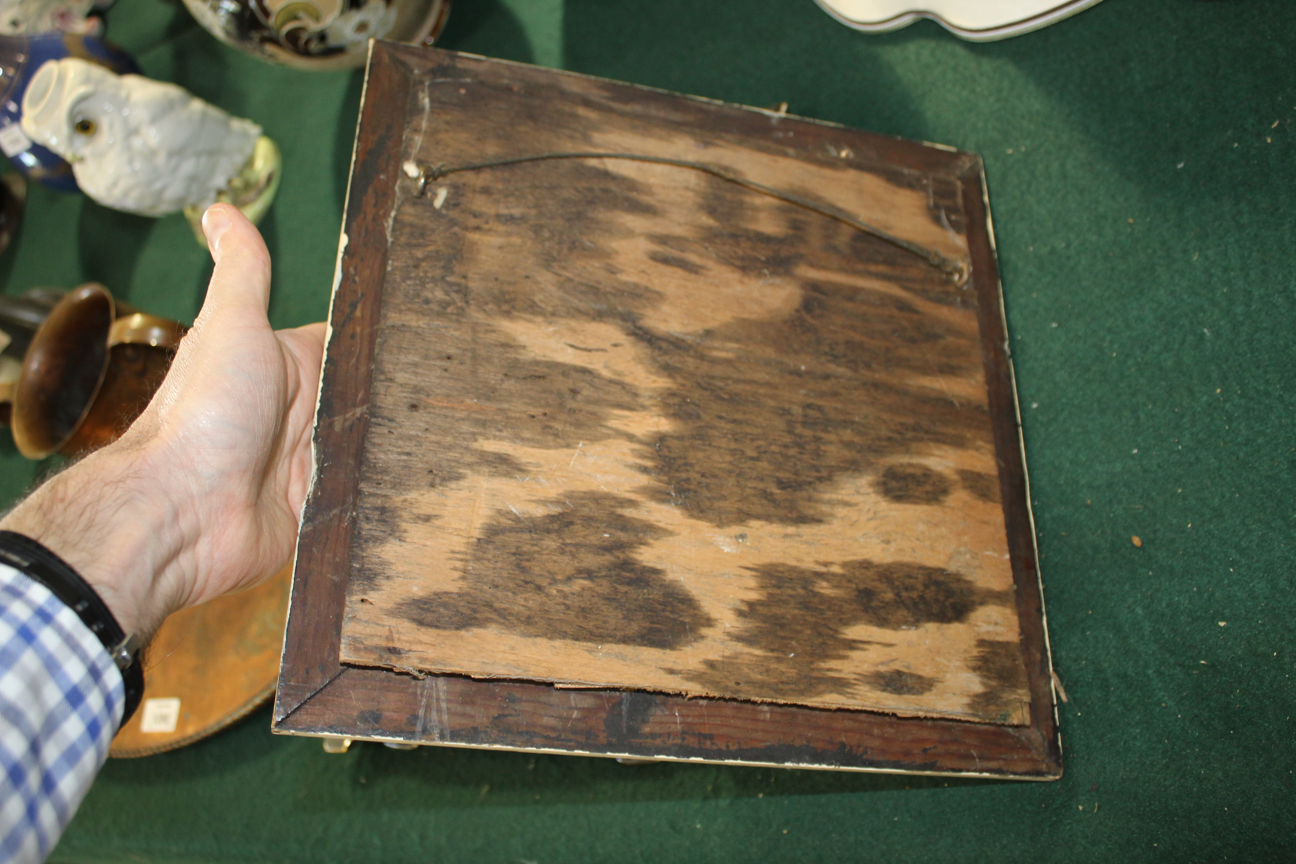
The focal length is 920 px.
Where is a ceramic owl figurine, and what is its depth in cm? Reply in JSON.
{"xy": [147, 143], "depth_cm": 61.5}
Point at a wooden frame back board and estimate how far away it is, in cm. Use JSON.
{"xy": [578, 380], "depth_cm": 39.5}
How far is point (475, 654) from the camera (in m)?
0.356
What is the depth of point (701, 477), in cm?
39.3
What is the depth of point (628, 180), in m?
0.430
